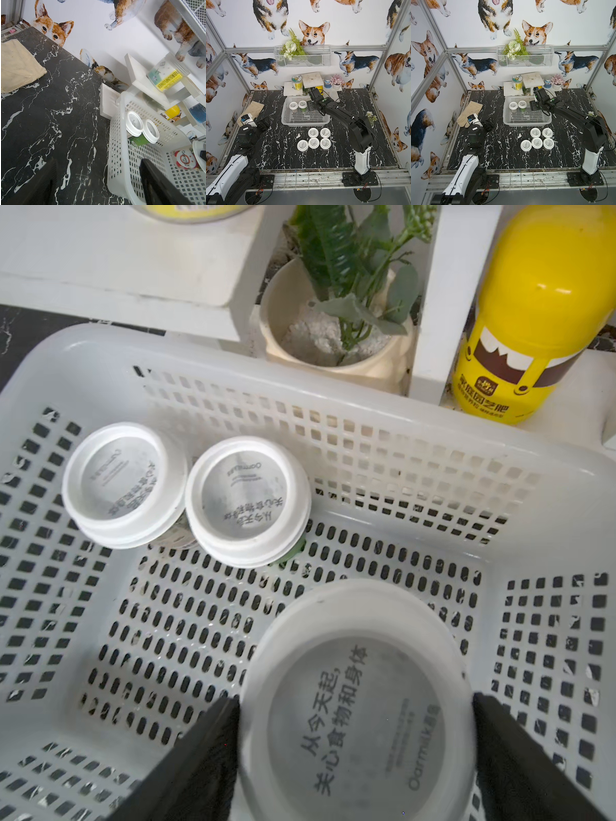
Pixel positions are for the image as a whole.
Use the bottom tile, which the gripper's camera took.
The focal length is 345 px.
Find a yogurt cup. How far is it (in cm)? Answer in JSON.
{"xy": [358, 743], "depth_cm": 8.3}
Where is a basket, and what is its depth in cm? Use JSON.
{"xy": [572, 471], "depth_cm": 17.5}
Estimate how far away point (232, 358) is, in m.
0.194
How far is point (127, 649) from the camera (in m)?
0.248
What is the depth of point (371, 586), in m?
0.093
